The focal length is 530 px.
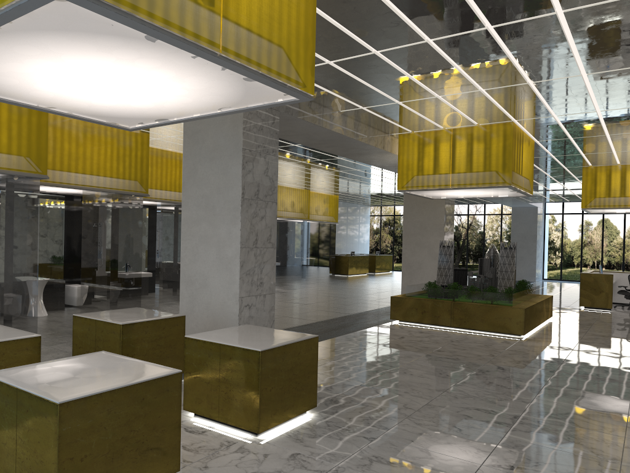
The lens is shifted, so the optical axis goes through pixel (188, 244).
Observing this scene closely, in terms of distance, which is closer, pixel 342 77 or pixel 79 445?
pixel 79 445

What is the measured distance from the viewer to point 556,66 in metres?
9.77

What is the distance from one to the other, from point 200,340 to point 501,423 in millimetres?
4472

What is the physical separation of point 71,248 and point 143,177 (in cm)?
390

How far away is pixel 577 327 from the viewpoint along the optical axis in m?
16.6

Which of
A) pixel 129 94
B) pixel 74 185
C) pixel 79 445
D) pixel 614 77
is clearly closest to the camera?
pixel 79 445

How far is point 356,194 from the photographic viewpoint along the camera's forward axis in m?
37.0

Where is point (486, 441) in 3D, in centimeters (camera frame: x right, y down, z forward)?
(386, 255, 680)

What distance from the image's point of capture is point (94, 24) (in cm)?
401

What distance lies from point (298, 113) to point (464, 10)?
190 inches

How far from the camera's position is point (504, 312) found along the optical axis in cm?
1464

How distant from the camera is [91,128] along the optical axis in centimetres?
1540

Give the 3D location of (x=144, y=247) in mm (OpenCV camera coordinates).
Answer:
(-1843, 144, 22424)

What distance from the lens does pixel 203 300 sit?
11.2 m

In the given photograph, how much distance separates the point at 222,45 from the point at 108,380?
326 centimetres

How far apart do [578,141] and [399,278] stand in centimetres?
2243

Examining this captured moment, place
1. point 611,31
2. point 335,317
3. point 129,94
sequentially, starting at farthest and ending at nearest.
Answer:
point 335,317 → point 611,31 → point 129,94

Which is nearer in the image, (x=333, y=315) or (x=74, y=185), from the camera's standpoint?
(x=74, y=185)

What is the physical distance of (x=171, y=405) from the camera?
17.6 feet

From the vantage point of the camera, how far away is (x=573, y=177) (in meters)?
25.1

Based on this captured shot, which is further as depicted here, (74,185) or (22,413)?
(74,185)

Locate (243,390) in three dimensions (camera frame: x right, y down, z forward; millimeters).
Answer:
(719, 1869, 6744)

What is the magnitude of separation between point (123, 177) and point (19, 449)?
12.3m
